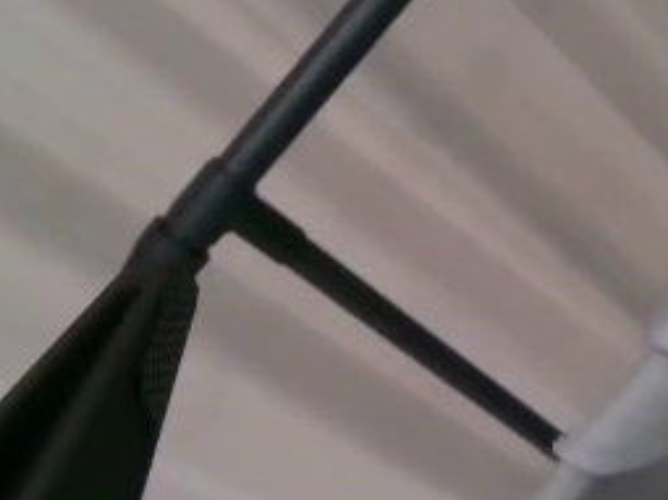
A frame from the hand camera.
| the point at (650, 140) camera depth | 1.23 meters. |
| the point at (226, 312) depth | 1.20 meters. |
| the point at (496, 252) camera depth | 1.25 meters. |
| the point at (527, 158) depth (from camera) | 1.19 meters. |
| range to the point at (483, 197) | 1.20 meters. |
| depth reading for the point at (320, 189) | 1.14 meters. |
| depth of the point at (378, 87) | 1.10 meters. |
